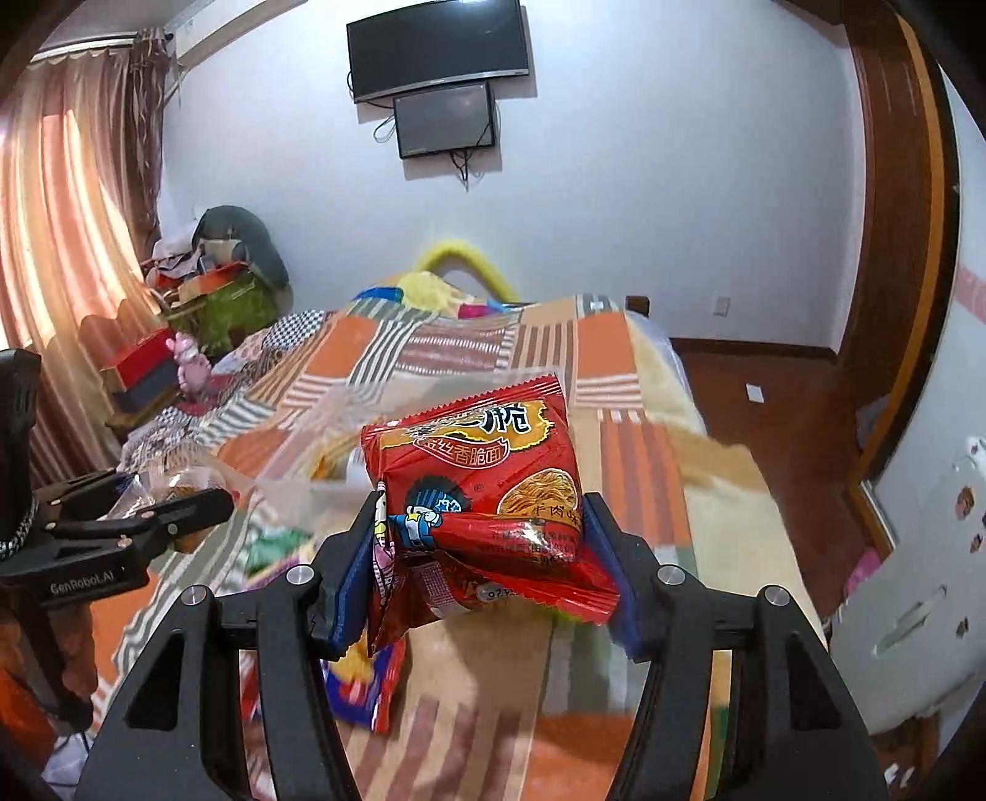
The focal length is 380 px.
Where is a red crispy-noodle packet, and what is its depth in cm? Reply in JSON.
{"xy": [480, 501], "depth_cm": 9.9}
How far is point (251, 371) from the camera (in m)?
1.037
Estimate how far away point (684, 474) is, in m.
0.287
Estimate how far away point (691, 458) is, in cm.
30.9
